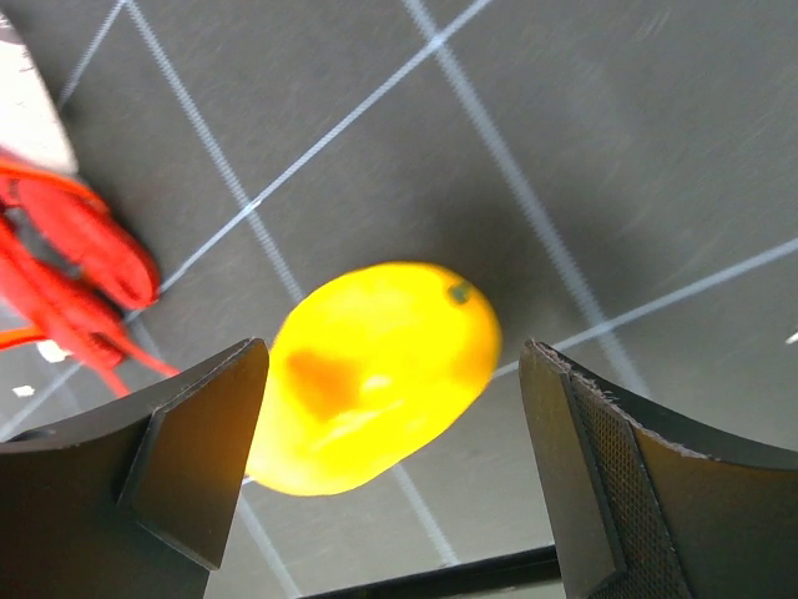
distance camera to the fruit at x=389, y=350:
5.6 inches
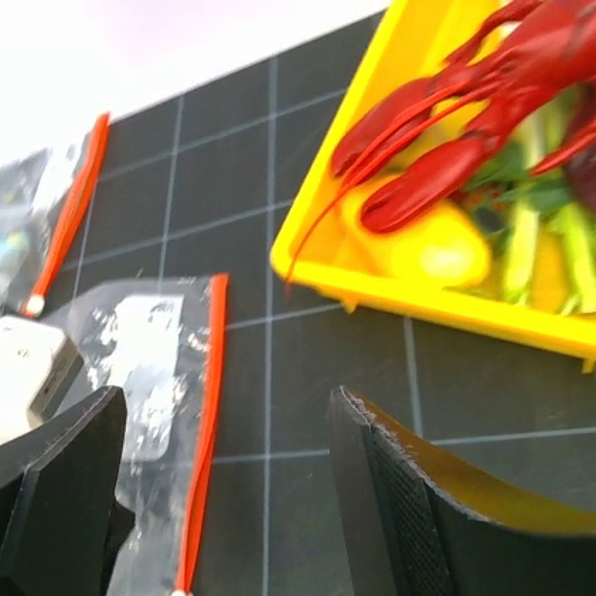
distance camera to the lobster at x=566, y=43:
11.3 inches
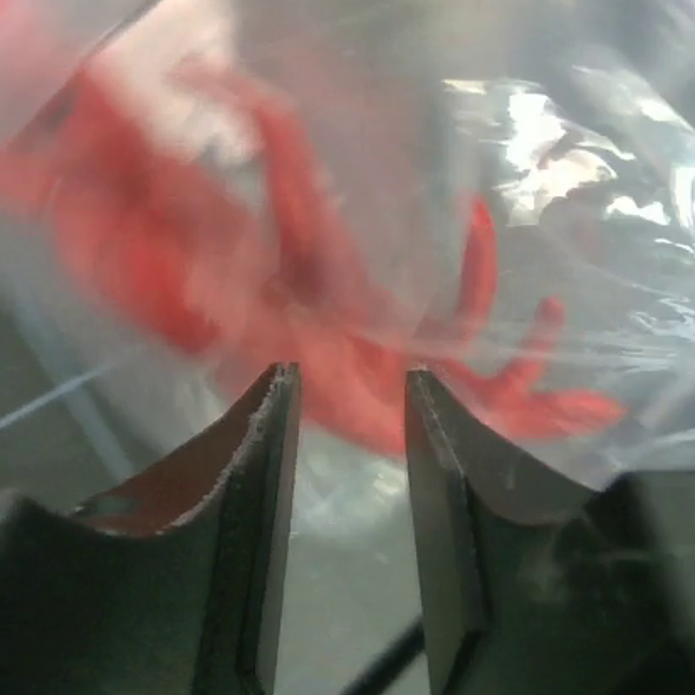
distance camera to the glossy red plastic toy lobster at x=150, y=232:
10.8 inches
